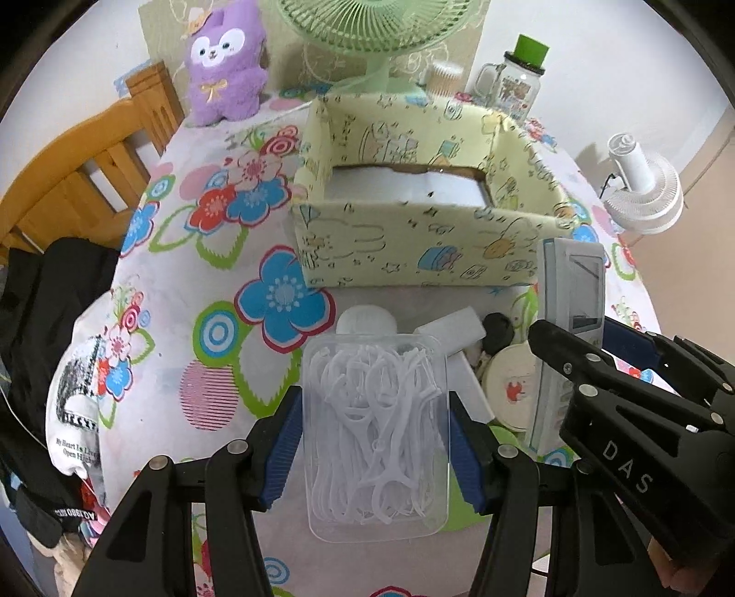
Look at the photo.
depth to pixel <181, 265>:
9.1 inches
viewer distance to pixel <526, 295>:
9.6 inches
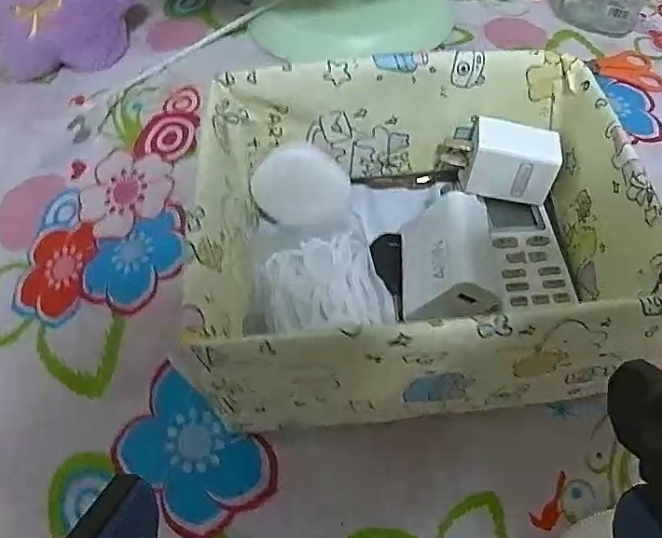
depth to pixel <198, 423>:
11.0 inches
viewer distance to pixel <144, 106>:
16.3 inches
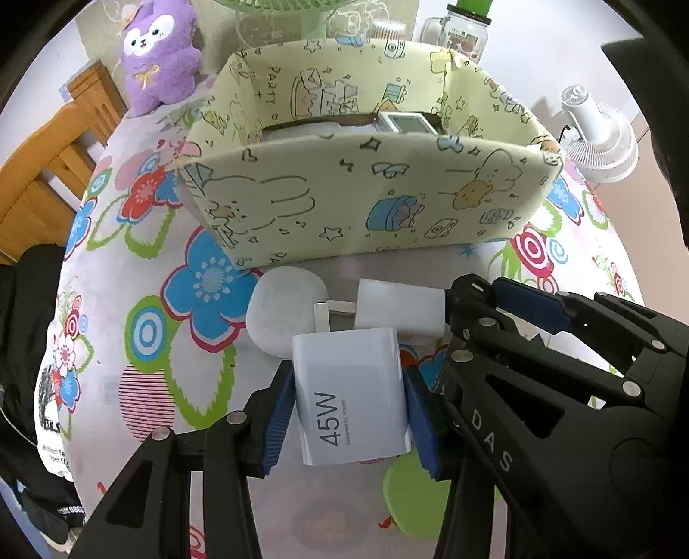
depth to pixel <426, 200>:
4.8 inches
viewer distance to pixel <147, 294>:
6.3 inches
